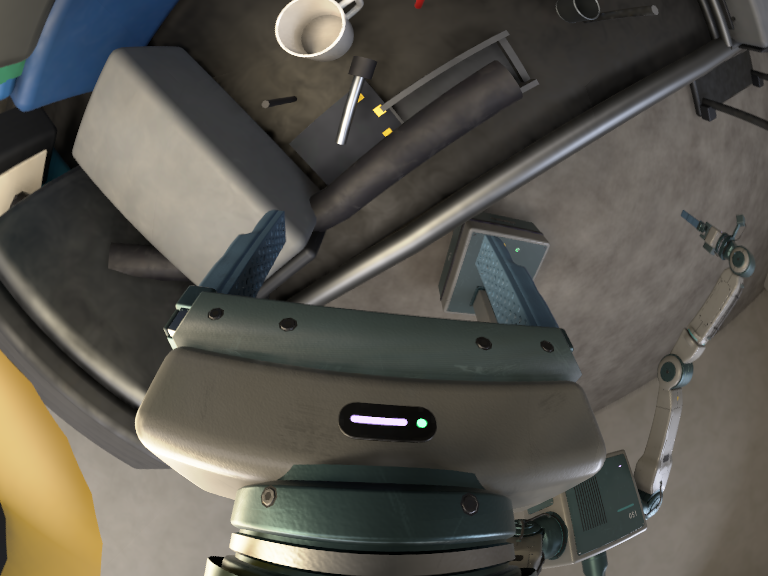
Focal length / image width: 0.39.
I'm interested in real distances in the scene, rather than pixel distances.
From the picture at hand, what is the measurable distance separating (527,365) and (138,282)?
0.575m

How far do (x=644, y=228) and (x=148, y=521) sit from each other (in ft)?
15.114

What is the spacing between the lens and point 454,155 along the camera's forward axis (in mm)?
516

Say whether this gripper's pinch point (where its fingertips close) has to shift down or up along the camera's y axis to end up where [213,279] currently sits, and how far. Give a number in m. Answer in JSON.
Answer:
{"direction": "down", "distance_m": 0.025}

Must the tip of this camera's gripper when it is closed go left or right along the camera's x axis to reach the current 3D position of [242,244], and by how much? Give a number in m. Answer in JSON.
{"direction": "left", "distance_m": 0.062}

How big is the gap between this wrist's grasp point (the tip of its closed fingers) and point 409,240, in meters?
0.418

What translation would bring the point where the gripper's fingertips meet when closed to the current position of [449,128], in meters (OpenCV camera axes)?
(0.092, -0.197, 0.211)

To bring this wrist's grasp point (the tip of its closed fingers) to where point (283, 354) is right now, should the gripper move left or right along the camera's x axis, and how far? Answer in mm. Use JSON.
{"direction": "left", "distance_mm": 23}

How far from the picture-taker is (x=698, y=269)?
5.211ft

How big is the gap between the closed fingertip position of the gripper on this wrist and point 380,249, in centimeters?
43.7

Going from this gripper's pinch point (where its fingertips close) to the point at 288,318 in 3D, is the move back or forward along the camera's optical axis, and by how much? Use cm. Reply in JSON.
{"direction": "back", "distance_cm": 8.9}

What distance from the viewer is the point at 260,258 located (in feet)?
0.409

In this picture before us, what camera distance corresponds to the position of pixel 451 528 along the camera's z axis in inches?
1.29

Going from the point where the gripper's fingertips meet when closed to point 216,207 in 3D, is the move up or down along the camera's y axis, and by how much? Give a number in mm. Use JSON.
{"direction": "up", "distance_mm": 89}

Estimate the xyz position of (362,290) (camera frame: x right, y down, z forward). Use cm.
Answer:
(-13.1, 1.5, 181.3)

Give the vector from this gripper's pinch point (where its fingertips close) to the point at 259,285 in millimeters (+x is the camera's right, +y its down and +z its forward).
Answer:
(-57, 27, -34)

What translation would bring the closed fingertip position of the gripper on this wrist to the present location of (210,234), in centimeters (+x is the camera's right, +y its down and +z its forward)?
(-27.0, -5.5, 24.3)

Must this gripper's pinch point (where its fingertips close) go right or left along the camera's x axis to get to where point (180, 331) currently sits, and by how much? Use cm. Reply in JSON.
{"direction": "left", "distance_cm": 5.2}

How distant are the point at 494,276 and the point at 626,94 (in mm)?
596

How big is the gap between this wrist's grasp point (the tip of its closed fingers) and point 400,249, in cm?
42.4
